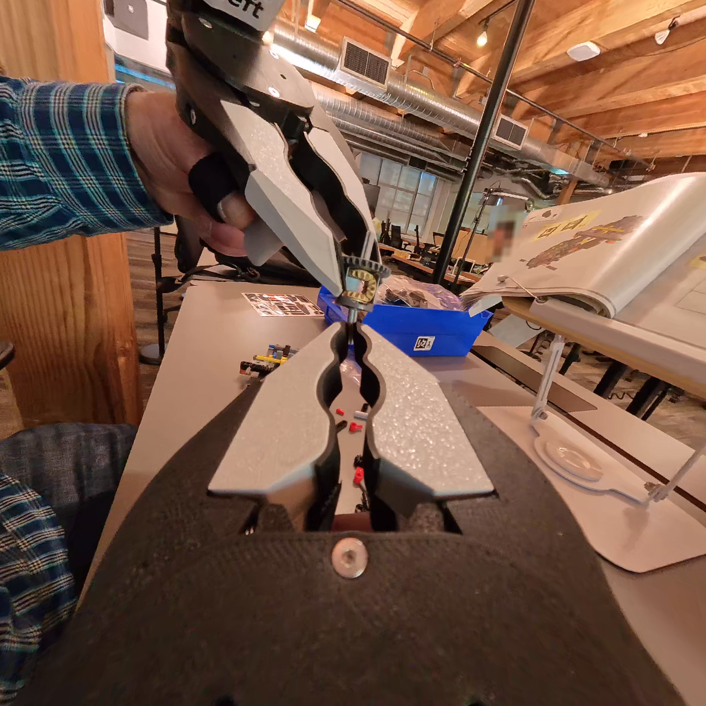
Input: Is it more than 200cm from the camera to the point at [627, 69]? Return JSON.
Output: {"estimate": true}
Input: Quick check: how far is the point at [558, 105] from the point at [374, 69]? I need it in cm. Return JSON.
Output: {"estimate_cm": 301.0}
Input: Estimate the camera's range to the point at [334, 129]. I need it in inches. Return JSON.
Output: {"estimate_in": 7.4}
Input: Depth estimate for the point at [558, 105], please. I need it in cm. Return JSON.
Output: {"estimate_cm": 461.4}
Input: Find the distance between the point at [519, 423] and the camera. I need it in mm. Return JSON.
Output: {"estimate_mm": 422}
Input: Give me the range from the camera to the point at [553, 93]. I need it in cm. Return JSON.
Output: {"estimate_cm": 464.8}
